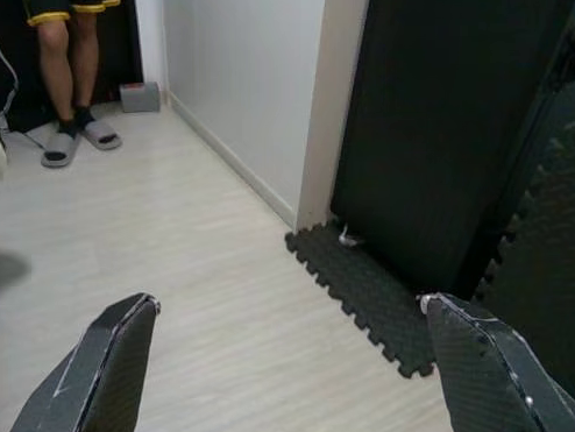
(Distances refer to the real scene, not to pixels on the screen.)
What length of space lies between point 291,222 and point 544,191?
759 mm

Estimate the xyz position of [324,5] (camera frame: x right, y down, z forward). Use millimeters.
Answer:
(83, -486, 1117)

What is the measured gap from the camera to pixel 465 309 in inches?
3.89

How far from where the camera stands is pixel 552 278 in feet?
3.181

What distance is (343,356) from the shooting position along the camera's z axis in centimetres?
114.0

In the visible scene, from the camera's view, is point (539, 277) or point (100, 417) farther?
point (539, 277)

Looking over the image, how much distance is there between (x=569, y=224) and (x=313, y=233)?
0.727 metres

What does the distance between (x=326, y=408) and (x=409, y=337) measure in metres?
0.296

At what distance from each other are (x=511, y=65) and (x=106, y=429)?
1015mm

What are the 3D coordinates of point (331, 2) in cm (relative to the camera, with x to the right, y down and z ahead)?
(10.0, -49.3, 112.1)

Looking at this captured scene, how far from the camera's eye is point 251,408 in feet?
3.295

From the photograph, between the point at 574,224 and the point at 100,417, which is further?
the point at 574,224

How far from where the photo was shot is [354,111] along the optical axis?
130.9cm

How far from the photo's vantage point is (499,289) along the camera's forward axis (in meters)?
1.053

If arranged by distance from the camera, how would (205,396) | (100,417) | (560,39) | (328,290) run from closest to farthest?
(100,417), (560,39), (205,396), (328,290)

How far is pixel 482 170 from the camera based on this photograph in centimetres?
102.3

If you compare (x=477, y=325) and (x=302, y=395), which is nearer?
(x=477, y=325)

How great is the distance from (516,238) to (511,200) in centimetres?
8.7

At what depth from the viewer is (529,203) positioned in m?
0.955

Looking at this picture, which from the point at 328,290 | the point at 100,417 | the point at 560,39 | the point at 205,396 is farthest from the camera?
the point at 328,290

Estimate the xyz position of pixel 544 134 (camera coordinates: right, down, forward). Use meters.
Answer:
(0.510, -0.162, 0.981)

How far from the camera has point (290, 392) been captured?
1044 mm

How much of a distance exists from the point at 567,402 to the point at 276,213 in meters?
1.511
